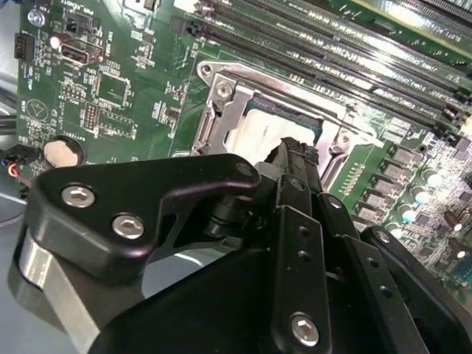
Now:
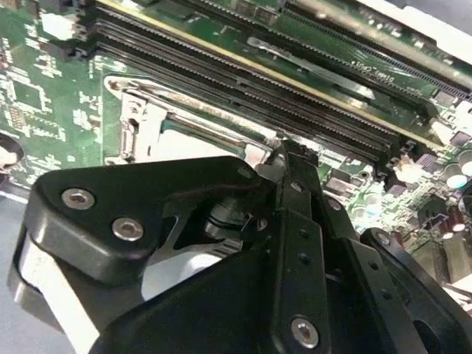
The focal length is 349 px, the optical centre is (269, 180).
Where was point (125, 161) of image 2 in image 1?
[196, 152]
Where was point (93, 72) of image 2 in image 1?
[187, 61]
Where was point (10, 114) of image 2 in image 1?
[86, 112]
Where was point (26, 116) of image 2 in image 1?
[102, 114]
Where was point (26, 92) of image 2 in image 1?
[112, 86]
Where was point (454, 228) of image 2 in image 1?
out of view
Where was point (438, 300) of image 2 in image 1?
on the gripper
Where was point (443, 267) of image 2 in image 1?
out of view
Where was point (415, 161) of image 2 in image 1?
out of view
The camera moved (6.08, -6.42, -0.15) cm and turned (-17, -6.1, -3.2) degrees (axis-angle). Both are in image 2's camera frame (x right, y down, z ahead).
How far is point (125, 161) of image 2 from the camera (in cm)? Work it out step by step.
In image 1: (196, 152)
Lens distortion: small
Without the rotation = (196, 152) rotated by (17, 6.1, 3.2) degrees = (235, 40)
Disparity in y = 40 - 161 = -121 px
Pixels from centre = 40 - 180 = -140 px
Depth = (focal length · move down - pixels from centre · move ahead) / disparity = (349 · (-6.42) - (-140) · (-0.15)) / (-121) = (-2240.58 - 21) / (-121) = -2261.58 / (-121) = 18.7 cm
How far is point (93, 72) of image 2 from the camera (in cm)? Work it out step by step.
In image 1: (187, 61)
Lens distortion: small
Without the rotation = (187, 61) rotated by (17, 6.1, 3.2) degrees = (226, -72)
Disparity in y = -72 - 72 = -144 px
Pixels from centre = -72 - 180 = -252 px
Depth = (focal length · move down - pixels from centre · move ahead) / disparity = (349 · (-6.42) - (-252) · (-0.15)) / (-144) = (-2240.58 - 37.8) / (-144) = -2278.38 / (-144) = 15.8 cm
